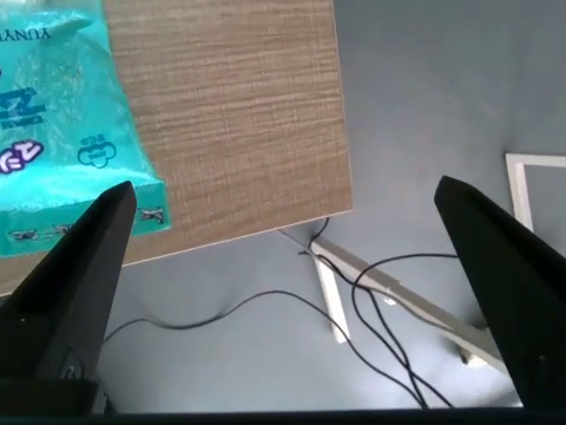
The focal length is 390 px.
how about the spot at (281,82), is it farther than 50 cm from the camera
no
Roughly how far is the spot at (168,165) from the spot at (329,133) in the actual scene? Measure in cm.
10.3
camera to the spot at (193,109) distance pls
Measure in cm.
21.7
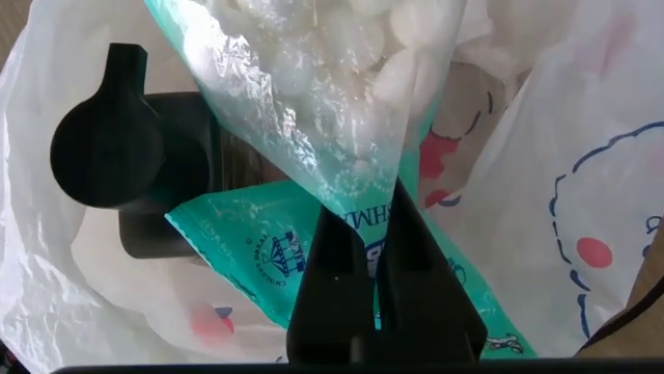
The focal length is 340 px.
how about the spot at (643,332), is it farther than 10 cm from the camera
yes
